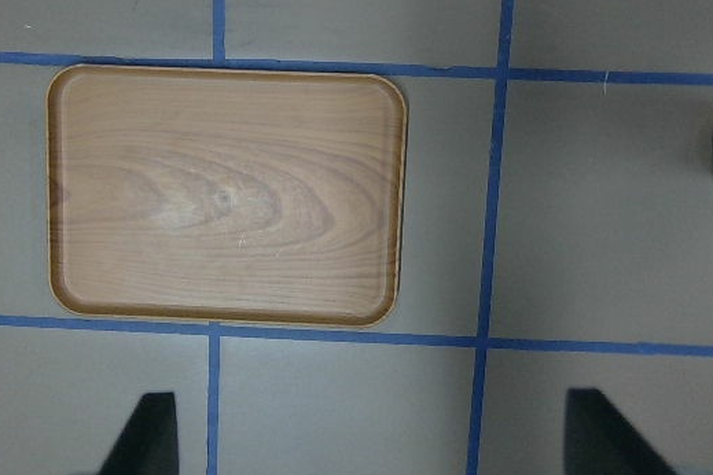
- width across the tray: 221 mm
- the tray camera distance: 559 mm
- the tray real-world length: 309 mm
